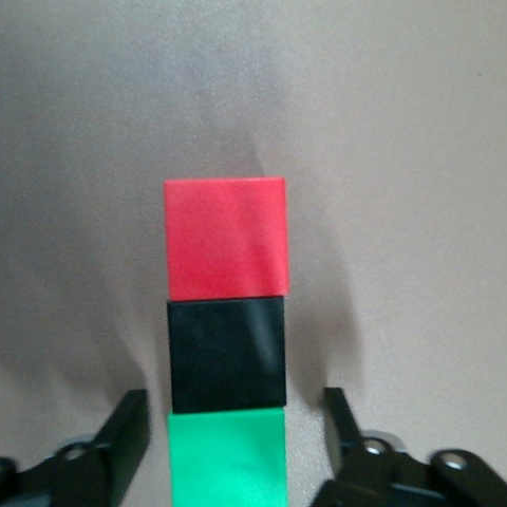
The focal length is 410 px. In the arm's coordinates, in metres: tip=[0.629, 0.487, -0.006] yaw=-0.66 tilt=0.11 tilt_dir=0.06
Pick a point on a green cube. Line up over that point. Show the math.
Green cube: pixel (228, 454)
Where the gripper would land: (235, 403)
Gap right in the image ≈ -0.003 m
Gap up in the image ≈ 0.004 m
Image right, in the arm's axes = (cos(yaw), sin(yaw)) = (cos(-0.66), sin(-0.66)) = (0.790, -0.613)
Image up, in the arm's axes = (-sin(yaw), cos(yaw)) = (0.613, 0.790)
Move = gap right * image right + gap up * image up = -0.003 * (0.790, -0.613) + 0.004 * (0.613, 0.790) = (0.000, 0.005) m
New position = tip + move = (0.629, 0.487) + (0.000, 0.005) = (0.629, 0.492) m
Distance to move = sqrt(0.000^2 + 0.005^2) = 0.005 m
Lined up to begin with (within 0.02 m)? 0.005 < 0.02, so yes
